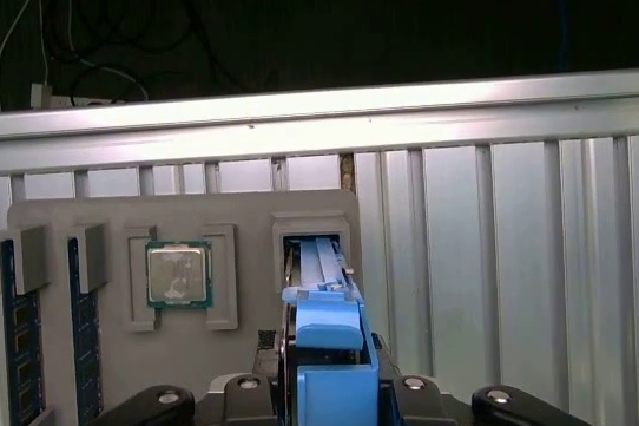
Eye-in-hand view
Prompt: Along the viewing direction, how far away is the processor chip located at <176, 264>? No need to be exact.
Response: 26 centimeters

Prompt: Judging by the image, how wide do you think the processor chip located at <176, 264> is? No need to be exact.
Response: 3 centimeters

